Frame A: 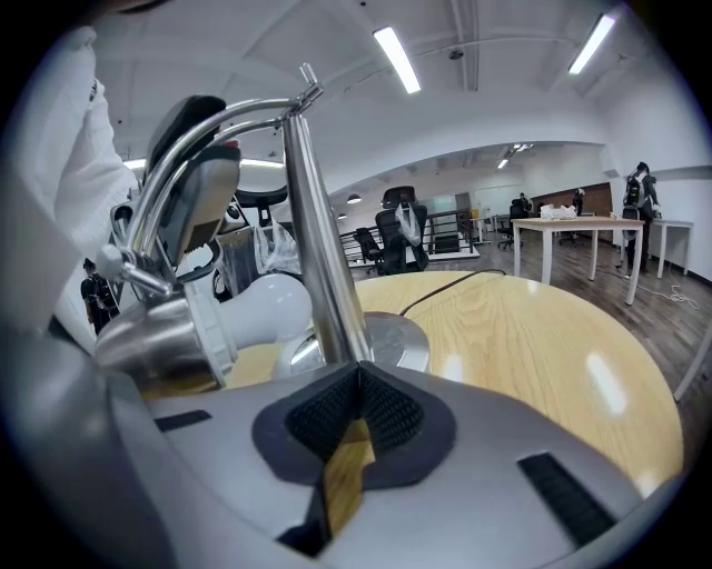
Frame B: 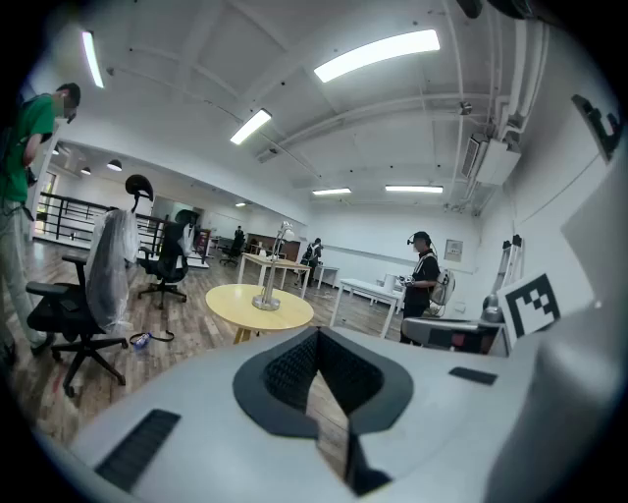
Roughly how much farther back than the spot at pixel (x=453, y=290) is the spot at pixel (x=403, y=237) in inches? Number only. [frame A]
49
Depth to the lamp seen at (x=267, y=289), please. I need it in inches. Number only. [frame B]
29
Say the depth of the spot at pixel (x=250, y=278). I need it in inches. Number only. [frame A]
31
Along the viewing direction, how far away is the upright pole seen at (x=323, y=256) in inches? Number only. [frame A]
5
